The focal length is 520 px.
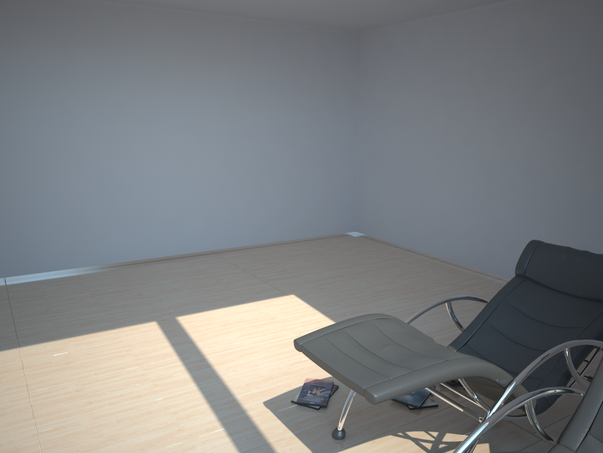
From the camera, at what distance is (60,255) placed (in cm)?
582

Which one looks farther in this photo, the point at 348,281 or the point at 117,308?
the point at 348,281

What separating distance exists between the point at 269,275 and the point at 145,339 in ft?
6.41

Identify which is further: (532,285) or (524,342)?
(532,285)

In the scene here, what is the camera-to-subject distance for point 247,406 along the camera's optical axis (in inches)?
126

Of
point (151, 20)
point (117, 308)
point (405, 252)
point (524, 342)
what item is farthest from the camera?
point (405, 252)

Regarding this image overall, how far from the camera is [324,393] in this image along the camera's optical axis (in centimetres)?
332

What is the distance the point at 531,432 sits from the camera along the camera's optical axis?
2.97 m

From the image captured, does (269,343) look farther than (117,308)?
No

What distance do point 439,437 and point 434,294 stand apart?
8.23ft

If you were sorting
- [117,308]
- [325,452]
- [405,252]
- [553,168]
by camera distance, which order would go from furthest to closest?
[405,252]
[553,168]
[117,308]
[325,452]

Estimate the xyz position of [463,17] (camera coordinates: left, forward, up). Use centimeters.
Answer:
(-182, 588, 235)

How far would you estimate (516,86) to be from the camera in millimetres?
5399

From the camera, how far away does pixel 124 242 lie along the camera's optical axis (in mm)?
6165

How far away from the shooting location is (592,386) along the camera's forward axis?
220 cm

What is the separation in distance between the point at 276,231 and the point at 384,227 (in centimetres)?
154

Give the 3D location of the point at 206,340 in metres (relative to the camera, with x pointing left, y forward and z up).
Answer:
(0.75, 4.14, -0.90)

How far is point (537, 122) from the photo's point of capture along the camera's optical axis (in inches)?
206

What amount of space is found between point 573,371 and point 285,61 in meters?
5.37

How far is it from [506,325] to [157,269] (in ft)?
13.4

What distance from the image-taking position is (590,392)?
2193 millimetres

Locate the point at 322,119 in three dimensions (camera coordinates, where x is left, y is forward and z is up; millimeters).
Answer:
(-293, 7316, 1497)

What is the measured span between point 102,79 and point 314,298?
130 inches
